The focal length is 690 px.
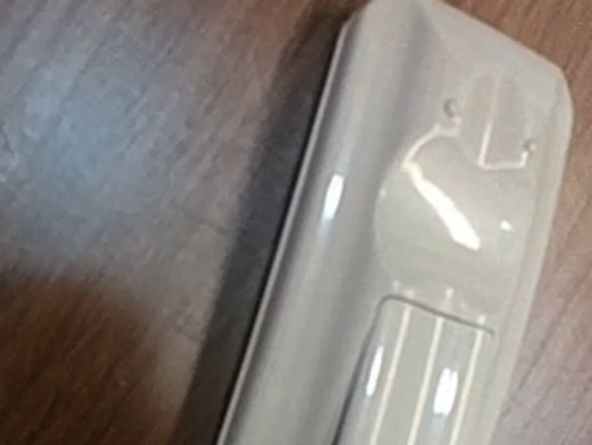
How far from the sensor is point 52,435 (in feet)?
0.361

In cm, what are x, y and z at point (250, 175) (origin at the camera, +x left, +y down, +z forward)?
(0.8, -0.8, 12.4)

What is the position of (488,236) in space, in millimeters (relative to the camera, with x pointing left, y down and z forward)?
(-33, 2, 114)

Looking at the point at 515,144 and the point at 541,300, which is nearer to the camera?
the point at 515,144

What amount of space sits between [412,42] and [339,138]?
0.022 m

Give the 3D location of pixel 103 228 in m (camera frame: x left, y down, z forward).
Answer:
(0.033, 0.001, 0.115)

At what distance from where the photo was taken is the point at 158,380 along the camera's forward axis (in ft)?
0.384

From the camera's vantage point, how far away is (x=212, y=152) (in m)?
0.122

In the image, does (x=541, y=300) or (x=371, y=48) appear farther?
(x=541, y=300)

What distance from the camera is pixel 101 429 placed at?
113 mm

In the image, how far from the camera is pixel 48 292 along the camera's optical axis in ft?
0.365

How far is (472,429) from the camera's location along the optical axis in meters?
0.114

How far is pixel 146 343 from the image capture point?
11.7cm

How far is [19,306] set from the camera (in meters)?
0.110

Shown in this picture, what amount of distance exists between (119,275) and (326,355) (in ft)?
0.125

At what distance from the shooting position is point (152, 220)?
0.387 ft

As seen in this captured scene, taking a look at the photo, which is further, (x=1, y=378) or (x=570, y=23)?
(x=570, y=23)

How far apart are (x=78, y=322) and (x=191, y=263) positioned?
0.022 metres

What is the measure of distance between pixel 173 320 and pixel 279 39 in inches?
2.19

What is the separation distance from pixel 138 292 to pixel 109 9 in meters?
0.051

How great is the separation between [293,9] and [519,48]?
43mm
